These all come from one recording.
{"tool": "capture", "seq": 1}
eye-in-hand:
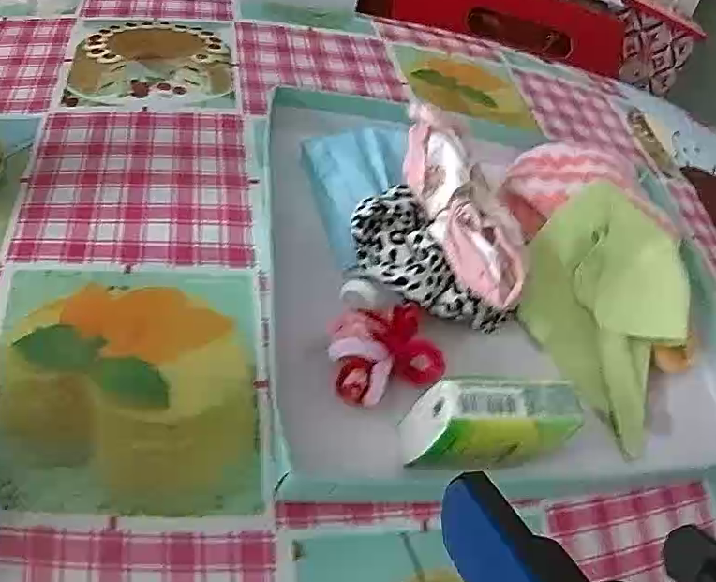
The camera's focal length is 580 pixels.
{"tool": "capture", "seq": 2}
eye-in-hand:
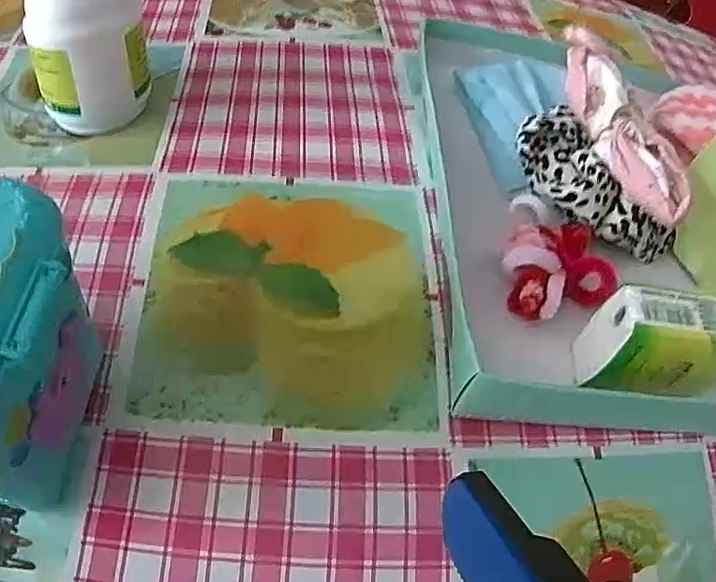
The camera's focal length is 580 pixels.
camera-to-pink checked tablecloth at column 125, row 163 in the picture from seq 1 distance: 11.5 inches.
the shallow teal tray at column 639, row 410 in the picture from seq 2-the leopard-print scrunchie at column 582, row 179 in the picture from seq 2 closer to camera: The shallow teal tray.
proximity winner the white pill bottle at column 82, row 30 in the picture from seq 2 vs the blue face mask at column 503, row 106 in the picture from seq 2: The white pill bottle.
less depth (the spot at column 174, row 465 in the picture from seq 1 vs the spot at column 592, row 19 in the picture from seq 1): The spot at column 174, row 465 in the picture from seq 1.
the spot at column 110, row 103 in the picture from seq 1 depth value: 12.6 inches.
